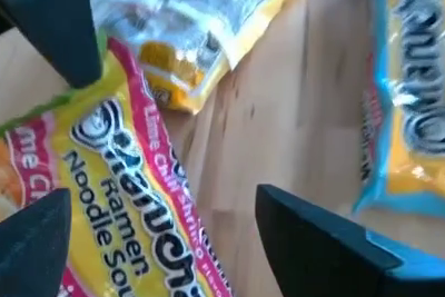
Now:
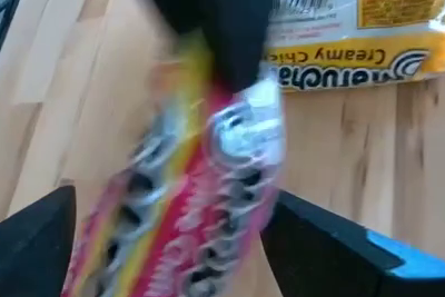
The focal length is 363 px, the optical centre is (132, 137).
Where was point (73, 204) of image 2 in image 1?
on the gripper
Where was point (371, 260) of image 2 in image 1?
on the gripper
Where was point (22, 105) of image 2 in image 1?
out of view
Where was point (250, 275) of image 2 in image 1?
hidden
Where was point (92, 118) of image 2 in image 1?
[6, 97]
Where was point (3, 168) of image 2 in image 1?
out of view
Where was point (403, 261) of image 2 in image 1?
on the gripper
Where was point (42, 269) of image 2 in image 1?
on the gripper
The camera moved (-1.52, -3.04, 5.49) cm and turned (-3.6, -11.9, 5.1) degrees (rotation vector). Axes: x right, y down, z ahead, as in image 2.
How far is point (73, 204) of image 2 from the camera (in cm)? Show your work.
Same point in image 1: it moves with the camera, so can't triangulate
Depth by eye ≈ 10.7 cm
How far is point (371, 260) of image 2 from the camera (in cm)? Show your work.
Same point in image 1: it moves with the camera, so can't triangulate
Depth by eye ≈ 6.3 cm
